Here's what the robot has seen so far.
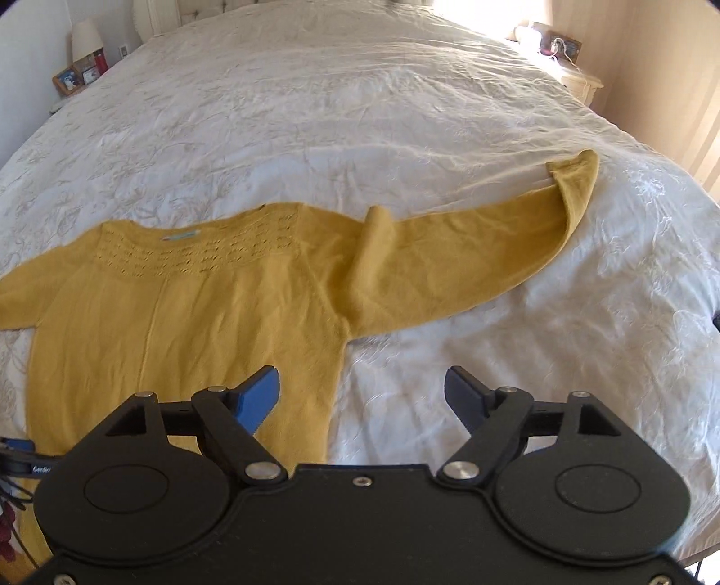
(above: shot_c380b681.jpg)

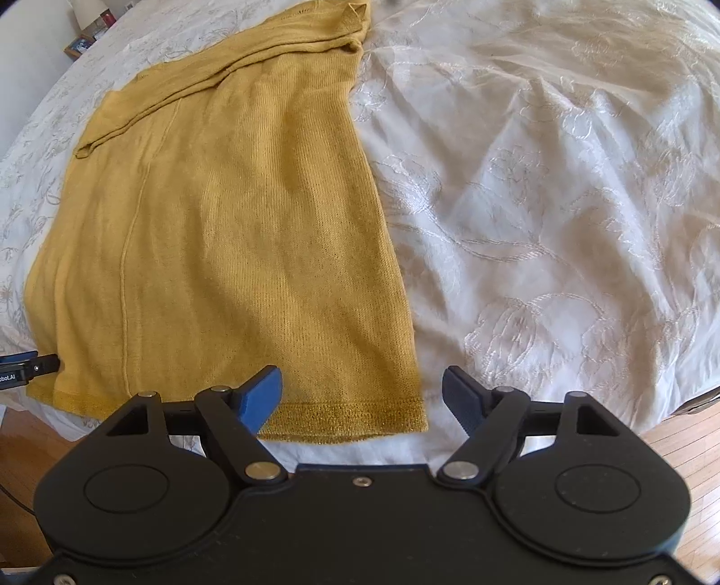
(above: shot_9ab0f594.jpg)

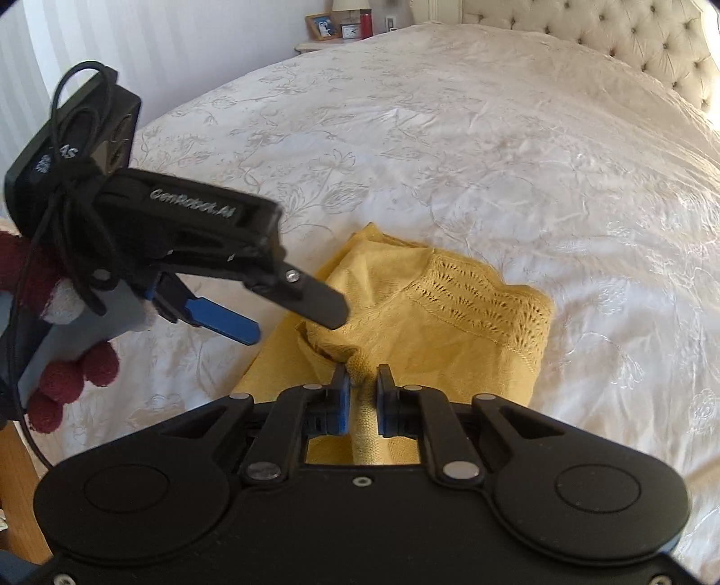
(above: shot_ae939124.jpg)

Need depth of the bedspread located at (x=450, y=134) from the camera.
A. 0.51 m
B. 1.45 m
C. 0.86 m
A
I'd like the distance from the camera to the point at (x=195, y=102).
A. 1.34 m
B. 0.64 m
B
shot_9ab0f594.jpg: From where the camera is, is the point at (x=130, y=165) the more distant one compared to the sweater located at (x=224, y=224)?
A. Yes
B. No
A
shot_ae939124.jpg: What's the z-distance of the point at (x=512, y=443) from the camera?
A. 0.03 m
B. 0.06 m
B
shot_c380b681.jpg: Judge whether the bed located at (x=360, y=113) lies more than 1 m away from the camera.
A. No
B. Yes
A
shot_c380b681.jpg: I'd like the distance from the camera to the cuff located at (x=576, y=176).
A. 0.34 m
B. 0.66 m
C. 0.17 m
A
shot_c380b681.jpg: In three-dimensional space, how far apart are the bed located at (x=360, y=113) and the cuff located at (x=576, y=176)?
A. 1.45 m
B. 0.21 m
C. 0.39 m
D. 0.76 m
C
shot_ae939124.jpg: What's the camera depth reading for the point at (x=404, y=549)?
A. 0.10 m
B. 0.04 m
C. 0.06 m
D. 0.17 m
B
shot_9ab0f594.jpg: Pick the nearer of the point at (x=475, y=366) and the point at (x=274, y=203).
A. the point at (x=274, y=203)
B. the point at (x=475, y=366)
B
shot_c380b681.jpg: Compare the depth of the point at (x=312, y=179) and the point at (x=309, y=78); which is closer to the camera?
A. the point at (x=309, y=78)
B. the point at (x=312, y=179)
B
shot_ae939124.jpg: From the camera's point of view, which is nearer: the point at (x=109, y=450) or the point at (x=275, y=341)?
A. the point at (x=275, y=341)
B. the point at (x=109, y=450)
B
